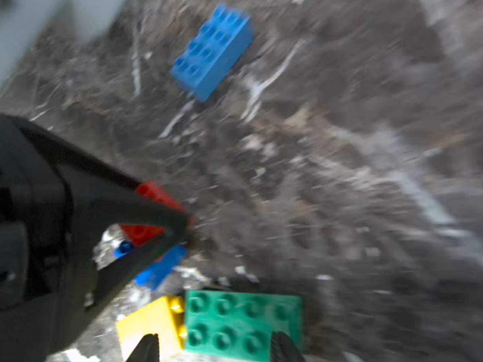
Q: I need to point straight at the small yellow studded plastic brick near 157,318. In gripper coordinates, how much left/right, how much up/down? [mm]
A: It's 34 mm to the left and 51 mm down.
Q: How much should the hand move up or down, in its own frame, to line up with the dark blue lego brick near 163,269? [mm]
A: In the gripper's frame, the vertical correction needed to align with the dark blue lego brick near 163,269 is 25 mm down.
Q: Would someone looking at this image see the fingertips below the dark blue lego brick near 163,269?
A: Yes.
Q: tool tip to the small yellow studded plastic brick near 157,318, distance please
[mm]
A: 82 mm in a straight line.
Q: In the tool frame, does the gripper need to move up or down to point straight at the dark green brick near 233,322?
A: In gripper coordinates, the vertical direction toward the dark green brick near 233,322 is down.
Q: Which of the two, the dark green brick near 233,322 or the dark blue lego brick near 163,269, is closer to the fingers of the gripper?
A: My pick is the dark green brick.
